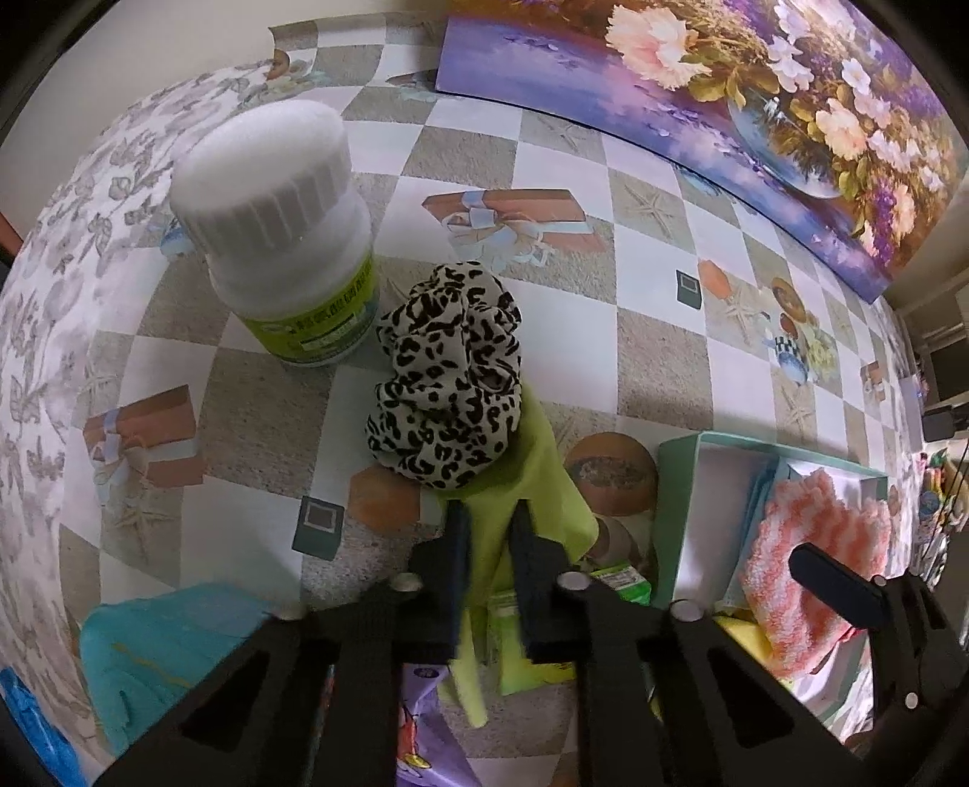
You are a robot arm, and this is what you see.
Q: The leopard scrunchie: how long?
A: 9.0 cm
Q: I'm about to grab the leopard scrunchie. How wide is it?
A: 4.7 cm
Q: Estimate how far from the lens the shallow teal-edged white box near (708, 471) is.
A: 17.0 cm
